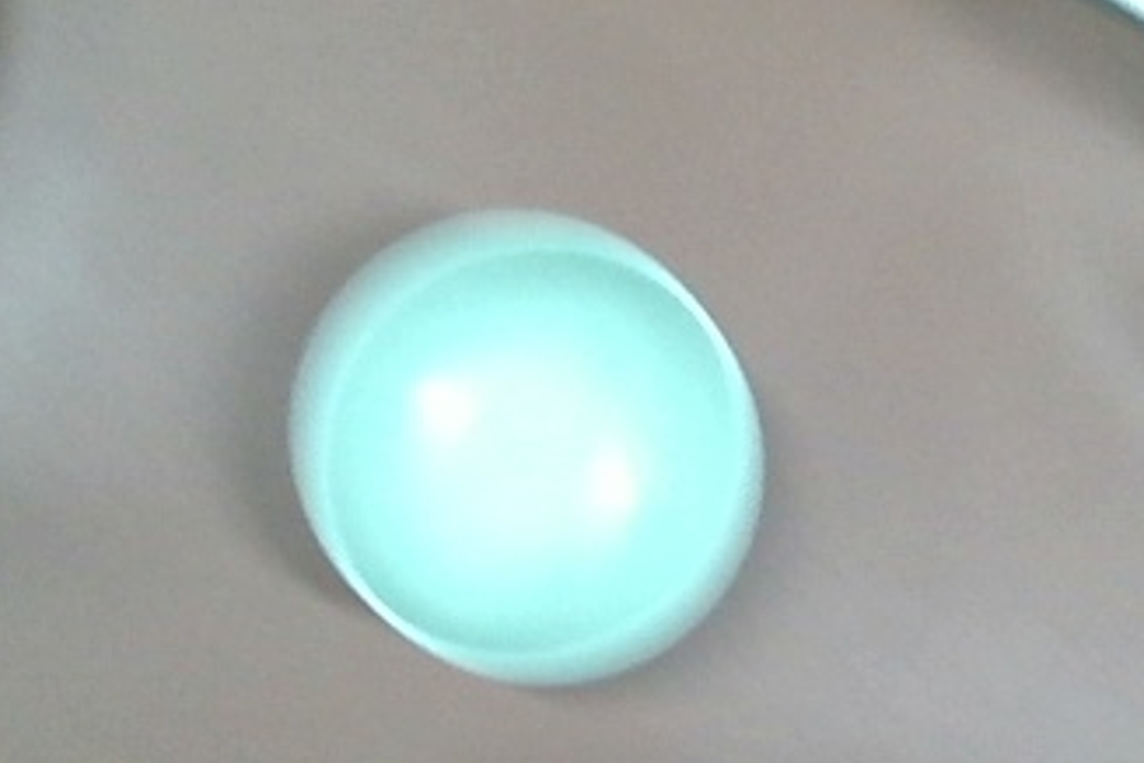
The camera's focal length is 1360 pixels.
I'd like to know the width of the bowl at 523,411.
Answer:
Close to 6.4 inches.
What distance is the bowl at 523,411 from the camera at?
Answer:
17.9 inches, roughly.
